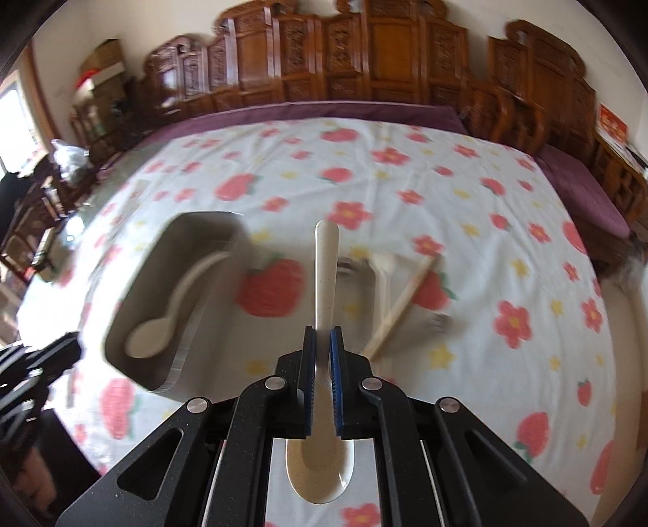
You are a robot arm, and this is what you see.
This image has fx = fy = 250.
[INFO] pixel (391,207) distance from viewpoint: 0.32m
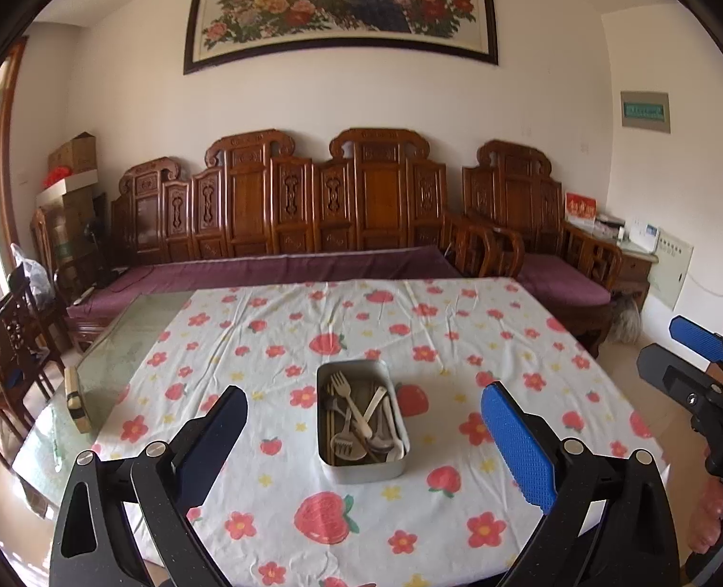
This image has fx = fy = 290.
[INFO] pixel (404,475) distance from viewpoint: 0.35m
